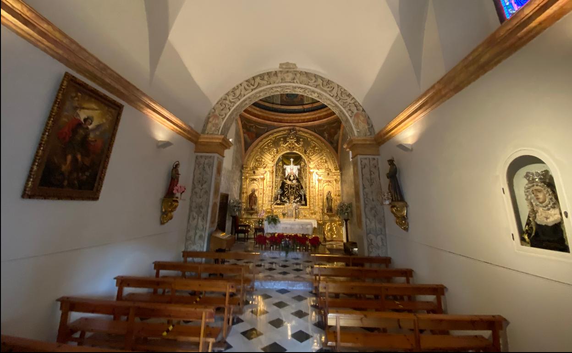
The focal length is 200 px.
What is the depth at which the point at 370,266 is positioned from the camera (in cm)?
496

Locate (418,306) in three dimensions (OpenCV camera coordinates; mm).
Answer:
(2030, 1988, 3031)

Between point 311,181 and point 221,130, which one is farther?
point 311,181

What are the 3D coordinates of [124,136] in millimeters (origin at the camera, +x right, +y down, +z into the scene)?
(-2767, -681, 3402)

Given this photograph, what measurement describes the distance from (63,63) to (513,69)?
17.2 feet

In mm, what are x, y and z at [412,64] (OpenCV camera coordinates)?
(2347, -2076, 3670)

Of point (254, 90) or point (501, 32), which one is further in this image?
point (254, 90)

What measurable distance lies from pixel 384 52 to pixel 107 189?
5.81 meters

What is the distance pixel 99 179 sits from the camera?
288 cm

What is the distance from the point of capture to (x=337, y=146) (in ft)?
37.0

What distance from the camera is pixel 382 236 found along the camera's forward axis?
5.08 meters

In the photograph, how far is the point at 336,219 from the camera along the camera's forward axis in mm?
10469

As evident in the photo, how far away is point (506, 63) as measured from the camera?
2.25 metres

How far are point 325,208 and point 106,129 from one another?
31.0ft

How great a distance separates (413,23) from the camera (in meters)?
3.48

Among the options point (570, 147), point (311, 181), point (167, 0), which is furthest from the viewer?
point (311, 181)

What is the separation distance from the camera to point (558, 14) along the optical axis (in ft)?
5.89

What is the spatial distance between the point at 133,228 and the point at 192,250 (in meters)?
1.89

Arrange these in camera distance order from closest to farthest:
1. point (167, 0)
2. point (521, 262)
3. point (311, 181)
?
point (521, 262) < point (167, 0) < point (311, 181)

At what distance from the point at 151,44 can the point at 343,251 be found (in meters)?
8.51

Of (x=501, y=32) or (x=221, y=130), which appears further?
(x=221, y=130)

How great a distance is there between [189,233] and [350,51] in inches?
242

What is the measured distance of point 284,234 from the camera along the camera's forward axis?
8.41 metres
